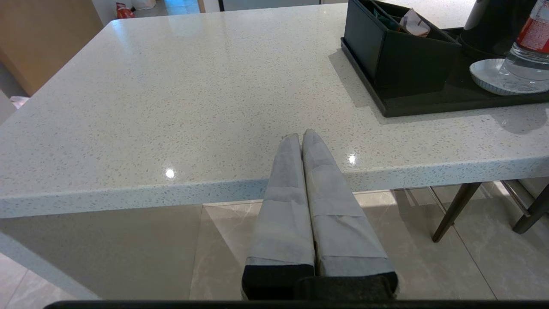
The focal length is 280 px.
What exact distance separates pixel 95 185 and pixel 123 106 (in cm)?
12.9

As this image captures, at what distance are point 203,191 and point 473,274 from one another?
1187mm

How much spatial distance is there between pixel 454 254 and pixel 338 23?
3.364 feet

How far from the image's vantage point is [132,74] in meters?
0.394

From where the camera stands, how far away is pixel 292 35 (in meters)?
0.475

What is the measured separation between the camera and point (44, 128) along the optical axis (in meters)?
0.310

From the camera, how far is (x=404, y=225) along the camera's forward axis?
1.161 meters

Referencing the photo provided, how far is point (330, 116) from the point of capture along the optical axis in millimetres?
301

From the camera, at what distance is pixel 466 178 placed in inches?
9.46

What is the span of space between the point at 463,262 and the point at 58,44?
7.374 ft

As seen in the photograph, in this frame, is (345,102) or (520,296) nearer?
(345,102)

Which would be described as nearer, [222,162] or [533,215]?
[222,162]

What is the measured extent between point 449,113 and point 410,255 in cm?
95.7

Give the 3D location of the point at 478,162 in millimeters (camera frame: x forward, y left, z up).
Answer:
(234, -173, -5)

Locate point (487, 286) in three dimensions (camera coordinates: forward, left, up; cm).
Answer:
(99.2, -76.7, -47.4)

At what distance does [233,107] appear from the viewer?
1.070ft

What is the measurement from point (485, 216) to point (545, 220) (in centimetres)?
22.8

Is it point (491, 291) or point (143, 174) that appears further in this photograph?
point (491, 291)

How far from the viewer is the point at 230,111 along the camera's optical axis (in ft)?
1.047

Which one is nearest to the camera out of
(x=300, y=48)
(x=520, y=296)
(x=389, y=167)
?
(x=389, y=167)

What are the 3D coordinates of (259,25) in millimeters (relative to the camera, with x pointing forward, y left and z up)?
(523, 29, 247)

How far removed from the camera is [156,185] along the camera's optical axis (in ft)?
0.793

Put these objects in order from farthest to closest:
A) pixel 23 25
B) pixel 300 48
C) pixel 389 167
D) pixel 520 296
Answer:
pixel 23 25
pixel 520 296
pixel 300 48
pixel 389 167
